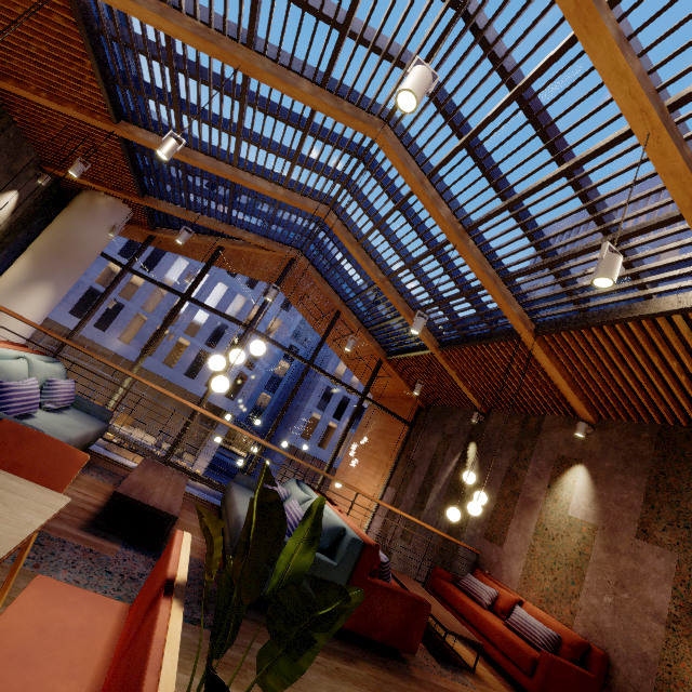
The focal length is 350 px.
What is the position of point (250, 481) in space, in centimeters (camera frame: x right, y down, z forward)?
(-144, 204, 519)

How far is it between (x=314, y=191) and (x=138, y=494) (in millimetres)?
6711

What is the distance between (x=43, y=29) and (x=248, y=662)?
25.9 ft

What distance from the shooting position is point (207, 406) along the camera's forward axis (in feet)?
126

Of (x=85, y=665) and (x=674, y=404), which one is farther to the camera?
(x=674, y=404)

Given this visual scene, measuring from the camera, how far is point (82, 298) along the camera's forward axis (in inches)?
1325

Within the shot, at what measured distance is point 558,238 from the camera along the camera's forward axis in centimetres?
2573

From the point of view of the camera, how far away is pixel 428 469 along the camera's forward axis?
9492mm

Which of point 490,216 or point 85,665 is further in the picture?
point 490,216

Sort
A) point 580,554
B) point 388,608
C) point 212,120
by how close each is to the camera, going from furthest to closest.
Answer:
1. point 212,120
2. point 580,554
3. point 388,608

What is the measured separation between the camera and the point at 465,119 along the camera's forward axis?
14.6 ft

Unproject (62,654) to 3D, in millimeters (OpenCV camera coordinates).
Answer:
(-993, 1080, 1211)

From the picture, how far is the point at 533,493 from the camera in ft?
21.7

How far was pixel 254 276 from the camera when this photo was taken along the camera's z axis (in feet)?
44.4

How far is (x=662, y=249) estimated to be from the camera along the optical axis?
396 centimetres

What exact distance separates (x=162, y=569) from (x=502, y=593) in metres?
6.28

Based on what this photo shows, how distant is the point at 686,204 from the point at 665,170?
406 mm

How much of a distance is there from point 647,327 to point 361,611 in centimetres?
489

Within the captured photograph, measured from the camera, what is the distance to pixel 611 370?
5406mm

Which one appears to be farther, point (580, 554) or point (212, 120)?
point (212, 120)

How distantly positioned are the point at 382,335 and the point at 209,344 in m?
32.4

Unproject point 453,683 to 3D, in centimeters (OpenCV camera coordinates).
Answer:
(113, 354, 362)

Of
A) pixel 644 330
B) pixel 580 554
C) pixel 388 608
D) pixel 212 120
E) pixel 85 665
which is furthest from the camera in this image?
pixel 212 120
